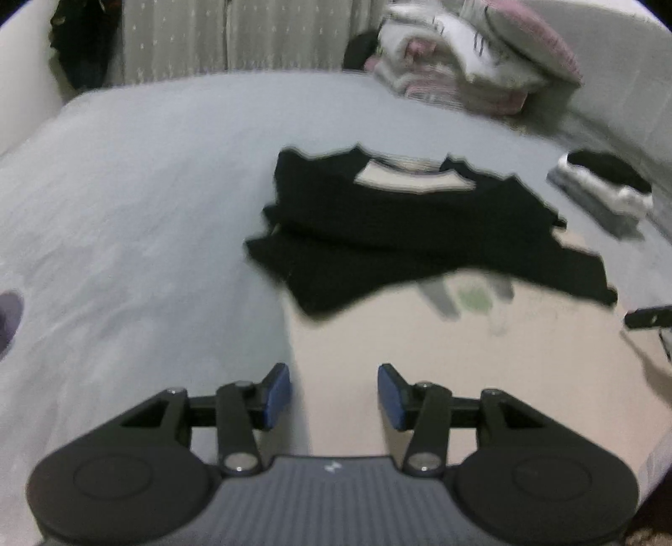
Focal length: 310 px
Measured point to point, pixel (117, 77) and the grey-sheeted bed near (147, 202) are 93.3 inches apart.
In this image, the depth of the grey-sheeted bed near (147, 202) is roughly 11.4 inches.
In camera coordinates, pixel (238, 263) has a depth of 9.1 inches.
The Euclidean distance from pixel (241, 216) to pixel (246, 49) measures 88.3 inches.
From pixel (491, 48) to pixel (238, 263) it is 40.5 inches.
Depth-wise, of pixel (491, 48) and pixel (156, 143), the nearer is pixel (156, 143).
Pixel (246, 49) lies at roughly 65.7 inches from the camera.
